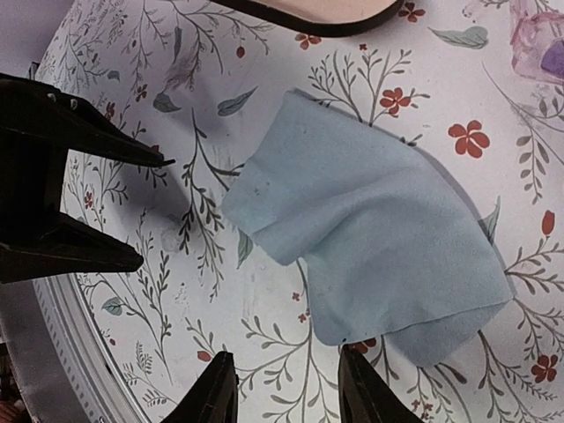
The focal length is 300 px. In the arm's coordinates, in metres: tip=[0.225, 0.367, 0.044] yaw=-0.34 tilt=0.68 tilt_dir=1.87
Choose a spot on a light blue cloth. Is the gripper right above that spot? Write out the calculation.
Light blue cloth: at (331, 193)
Going straight down, the gripper lands at: (323, 332)
Error right in the picture ≈ 0.006 m
Error up in the picture ≈ 0.061 m
Picture right, in the arm's axes = (cos(yaw), sin(yaw)) = (cos(-0.34), sin(-0.34)) = (0.943, -0.333)
Picture up, in the arm's axes = (-sin(yaw), cos(yaw)) = (0.333, 0.943)
Move = error right × picture right + error up × picture up = 0.006 × (0.943, -0.333) + 0.061 × (0.333, 0.943) = (0.026, 0.056) m
Target = tip + move = (0.225, 0.367) + (0.026, 0.056) = (0.251, 0.423) m
Length of the move = √(0.026² + 0.056²) = 0.062 m
Lined up (within 0.02 m)? 0.062 ≥ 0.02, so no
